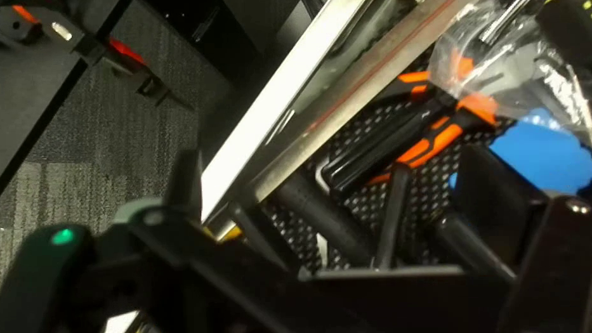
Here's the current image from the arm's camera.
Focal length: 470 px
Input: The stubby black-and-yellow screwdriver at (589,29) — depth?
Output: 242 mm
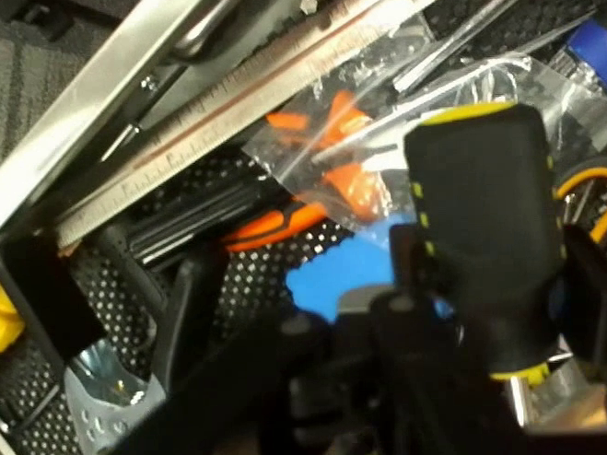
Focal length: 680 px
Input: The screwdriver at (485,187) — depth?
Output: 146 mm
